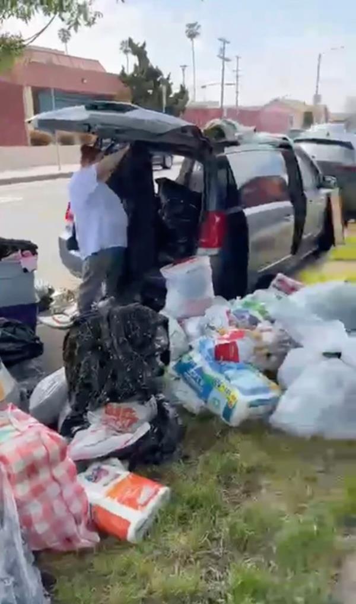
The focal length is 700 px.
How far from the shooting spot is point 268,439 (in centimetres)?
372

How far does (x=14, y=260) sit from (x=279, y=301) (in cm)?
195

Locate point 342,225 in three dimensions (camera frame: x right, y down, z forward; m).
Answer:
(2.00, -0.94, 8.52)

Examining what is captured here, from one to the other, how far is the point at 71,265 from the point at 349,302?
2.85 metres

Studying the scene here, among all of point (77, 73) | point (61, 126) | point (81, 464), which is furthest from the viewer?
point (77, 73)

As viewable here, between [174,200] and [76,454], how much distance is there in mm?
2763

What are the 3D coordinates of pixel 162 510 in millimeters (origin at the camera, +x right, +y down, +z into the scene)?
(-64, 878, 2943)

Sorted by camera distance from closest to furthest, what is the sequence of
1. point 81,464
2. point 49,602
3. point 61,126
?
point 49,602
point 81,464
point 61,126

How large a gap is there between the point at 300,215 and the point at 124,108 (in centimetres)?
269

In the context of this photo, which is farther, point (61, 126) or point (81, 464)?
point (61, 126)

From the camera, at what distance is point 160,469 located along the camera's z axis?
3.40 meters

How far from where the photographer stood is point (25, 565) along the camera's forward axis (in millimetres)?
2318

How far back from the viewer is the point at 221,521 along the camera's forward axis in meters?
2.91

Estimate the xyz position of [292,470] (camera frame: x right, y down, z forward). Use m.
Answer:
(0.56, 0.82, 3.39)

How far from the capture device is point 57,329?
5.78m

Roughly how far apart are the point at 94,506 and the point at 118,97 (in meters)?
43.3

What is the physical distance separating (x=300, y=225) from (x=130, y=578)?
4927mm

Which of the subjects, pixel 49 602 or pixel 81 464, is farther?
pixel 81 464

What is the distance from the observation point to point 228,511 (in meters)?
3.01

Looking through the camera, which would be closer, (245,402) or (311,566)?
(311,566)

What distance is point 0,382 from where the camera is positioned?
3.63 metres

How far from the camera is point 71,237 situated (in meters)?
6.48

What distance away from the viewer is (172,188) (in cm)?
554
